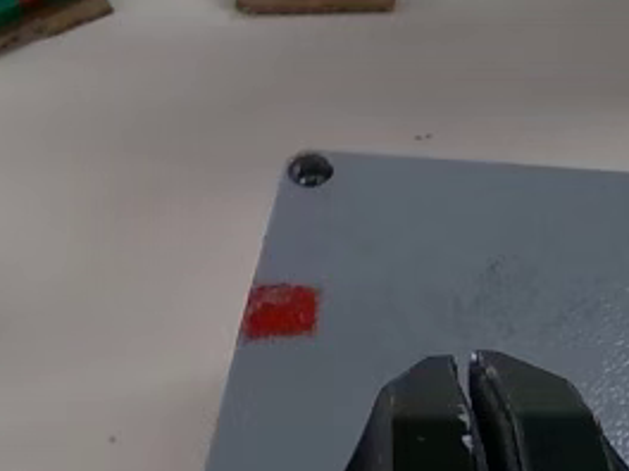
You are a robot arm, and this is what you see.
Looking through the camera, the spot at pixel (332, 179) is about 15 centimeters away.
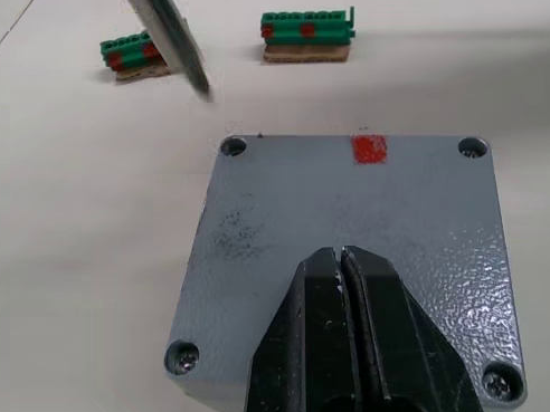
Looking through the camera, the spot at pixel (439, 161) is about 12 centimeters away.
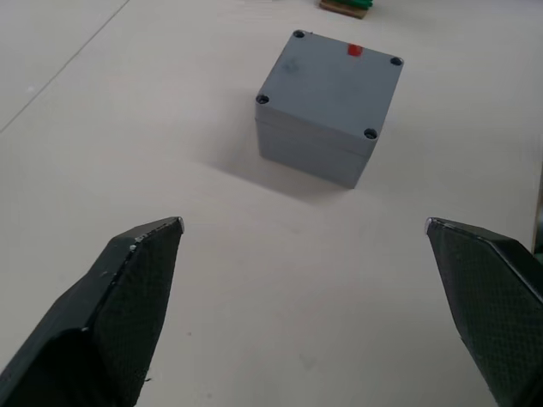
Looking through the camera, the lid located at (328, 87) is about 20 centimeters away.
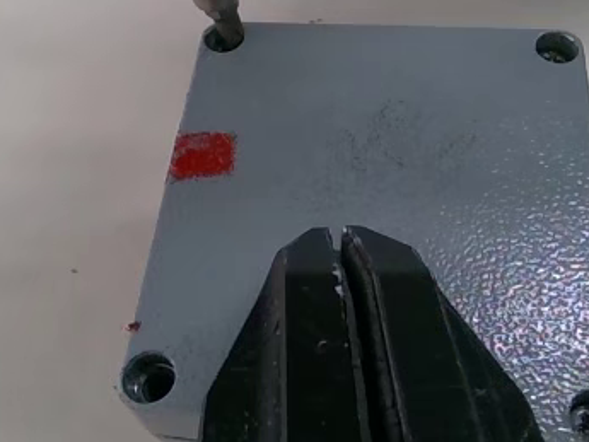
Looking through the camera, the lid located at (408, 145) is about 11 centimeters away.
